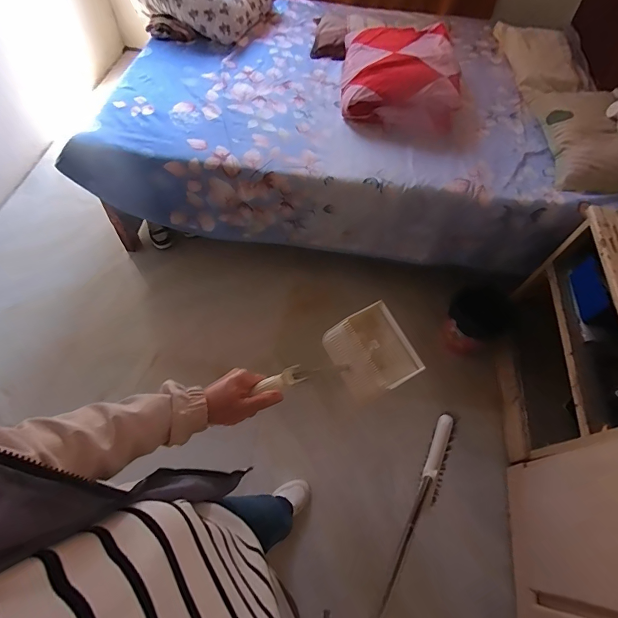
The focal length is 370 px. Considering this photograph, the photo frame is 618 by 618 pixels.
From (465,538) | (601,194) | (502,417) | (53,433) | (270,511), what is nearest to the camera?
(53,433)

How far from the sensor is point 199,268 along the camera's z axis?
1880 millimetres

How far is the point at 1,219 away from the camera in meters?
1.873

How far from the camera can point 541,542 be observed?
116.1 cm

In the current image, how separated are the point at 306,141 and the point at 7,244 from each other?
1613 mm

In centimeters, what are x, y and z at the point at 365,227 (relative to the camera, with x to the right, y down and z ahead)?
(23.6, -33.7, 154.2)

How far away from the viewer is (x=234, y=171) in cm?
139.7

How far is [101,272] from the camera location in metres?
1.861

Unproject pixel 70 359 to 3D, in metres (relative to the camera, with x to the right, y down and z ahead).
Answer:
(-1.124, 0.240, 1.748)

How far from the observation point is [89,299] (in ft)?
6.090

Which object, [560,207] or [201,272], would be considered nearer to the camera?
[560,207]

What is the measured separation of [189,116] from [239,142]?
0.253 m

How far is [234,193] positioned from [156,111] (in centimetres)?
47.5

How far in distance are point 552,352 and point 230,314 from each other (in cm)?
142.8

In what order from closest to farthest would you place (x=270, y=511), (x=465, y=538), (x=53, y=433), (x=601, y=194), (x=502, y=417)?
(x=53, y=433)
(x=270, y=511)
(x=601, y=194)
(x=502, y=417)
(x=465, y=538)

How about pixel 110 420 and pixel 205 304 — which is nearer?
pixel 110 420

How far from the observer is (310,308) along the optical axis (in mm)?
1798

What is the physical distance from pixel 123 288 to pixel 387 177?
1.370m

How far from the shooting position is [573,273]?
132.6 centimetres

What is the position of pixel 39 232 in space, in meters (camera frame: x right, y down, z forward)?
(-1.416, -0.403, 1.948)

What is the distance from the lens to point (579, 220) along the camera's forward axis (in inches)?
54.04

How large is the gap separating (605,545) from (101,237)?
2386 mm
